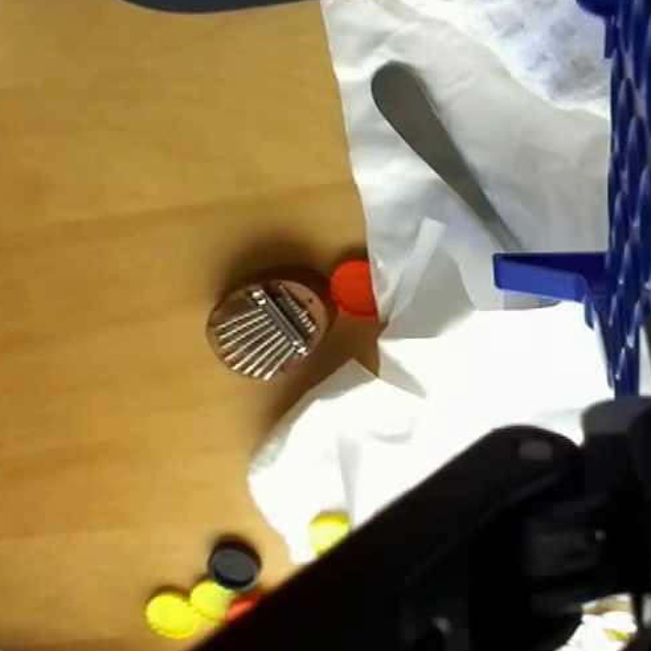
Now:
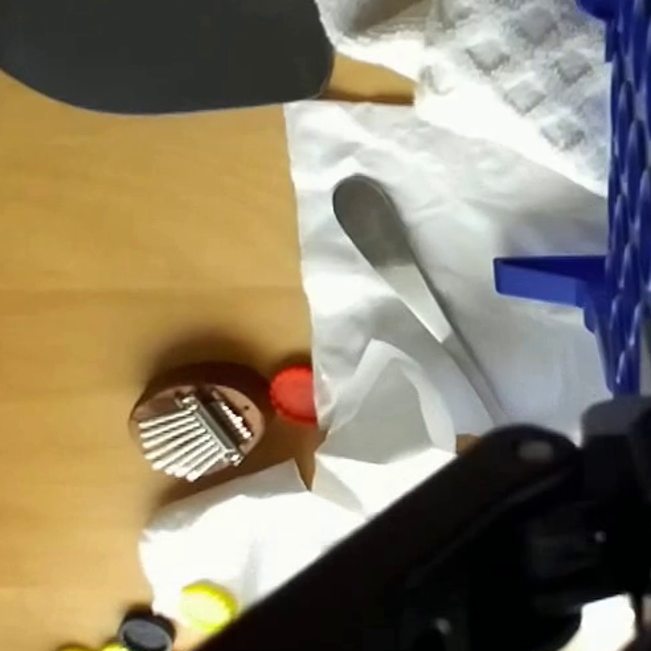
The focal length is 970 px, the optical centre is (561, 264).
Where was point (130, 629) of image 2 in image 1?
[218, 561]
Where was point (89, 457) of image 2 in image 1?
[173, 380]
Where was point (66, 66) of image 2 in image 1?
out of view
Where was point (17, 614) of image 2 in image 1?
[116, 558]
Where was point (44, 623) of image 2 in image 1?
[141, 567]
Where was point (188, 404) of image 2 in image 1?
[258, 299]
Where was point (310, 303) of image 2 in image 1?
[360, 193]
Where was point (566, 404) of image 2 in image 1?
hidden
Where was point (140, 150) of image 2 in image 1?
[203, 64]
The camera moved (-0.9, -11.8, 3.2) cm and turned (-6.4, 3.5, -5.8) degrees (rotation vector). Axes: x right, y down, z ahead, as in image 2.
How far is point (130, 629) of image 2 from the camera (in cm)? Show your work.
In image 1: (218, 561)
Lens distortion: small
Corrected for the turn = (218, 561) rotated by (6.4, -3.5, 5.8) degrees = (137, 413)
Shift in y = 413 − 629 = -216 px
Pixels from centre = 413 − 264 = 149 px
Depth = (focal length × move down − pixels from centre × move ahead) / shift = (970 × (-11.8) − 149 × 3.2) / (-216) = (-11446 − 476.8) / (-216) = -11922.8 / (-216) = 55.2 cm
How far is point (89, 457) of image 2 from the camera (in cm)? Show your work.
In image 1: (173, 380)
Lens distortion: small
Corrected for the turn = (173, 380) rotated by (6.4, -3.5, 5.8) degrees = (100, 229)
Shift in y = 229 − 457 = -228 px
Pixels from centre = 229 − 264 = -35 px
Depth = (focal length × move down − pixels from centre × move ahead) / shift = (970 × (-11.8) − (-35) × 3.2) / (-228) = (-11446 − (-112)) / (-228) = -11334 / (-228) = 49.7 cm
